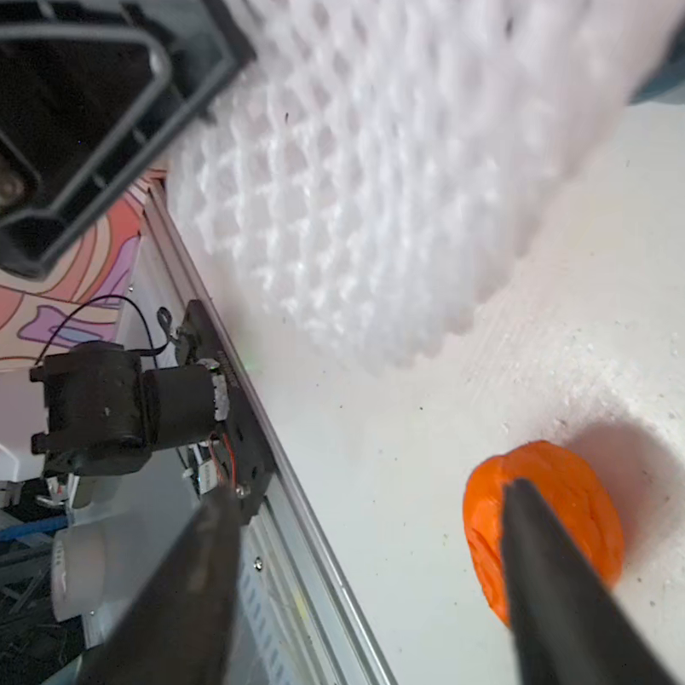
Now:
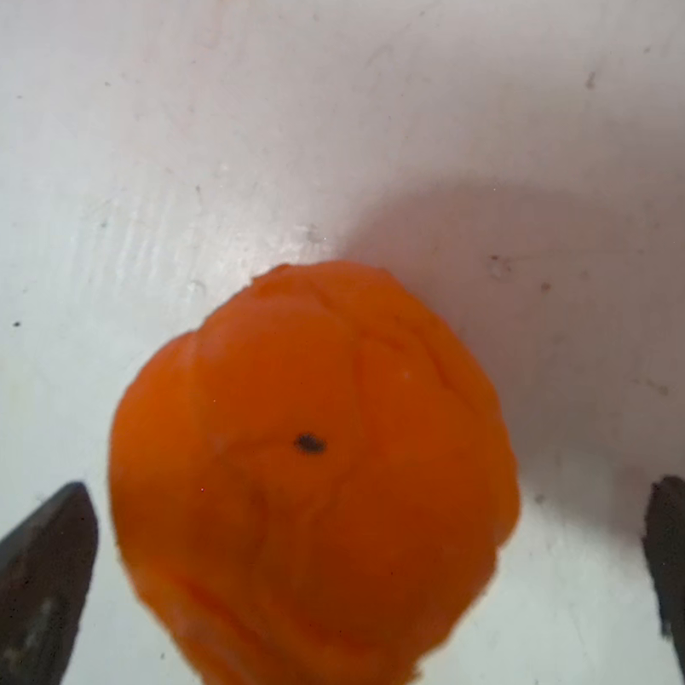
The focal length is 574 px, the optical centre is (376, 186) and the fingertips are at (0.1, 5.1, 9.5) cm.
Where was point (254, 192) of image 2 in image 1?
[538, 395]
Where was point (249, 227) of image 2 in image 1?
[534, 408]
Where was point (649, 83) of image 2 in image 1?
out of view
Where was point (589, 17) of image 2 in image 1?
out of view
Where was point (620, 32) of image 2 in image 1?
out of view
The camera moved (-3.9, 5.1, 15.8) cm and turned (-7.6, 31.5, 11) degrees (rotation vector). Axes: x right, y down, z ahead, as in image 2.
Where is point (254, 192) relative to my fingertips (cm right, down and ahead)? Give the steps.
Match in image 1: (538, 395)
Lens distortion: small, but non-square pixels can throw off triangulation
Estimated depth ≈ 12.4 cm
Right of the camera = (x - centre x) · depth / focal length = (254 - 376) · 12.4 / 574 = -2.6 cm
Down from the camera = (y - centre y) · depth / focal length = (192 - 186) · 12.4 / 574 = 0.1 cm
Offset = (right, down, depth) - fingertips = (-2.6, 0.1, 12.4) - (0.1, 5.1, 9.5) = (-2.7, -5.0, 2.9) cm
Between the fingers? no
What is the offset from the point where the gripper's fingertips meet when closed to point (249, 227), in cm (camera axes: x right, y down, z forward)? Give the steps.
Match in image 1: (534, 408)
Lens distortion: small, but non-square pixels can throw off triangulation
Estimated depth ≈ 12.6 cm
Right of the camera = (x - centre x) · depth / focal length = (249 - 376) · 12.6 / 574 = -2.8 cm
Down from the camera = (y - centre y) · depth / focal length = (227 - 186) · 12.6 / 574 = 0.9 cm
Offset = (right, down, depth) - fingertips = (-2.8, 0.9, 12.6) - (0.1, 5.1, 9.5) = (-2.9, -4.2, 3.1) cm
Between the fingers? no
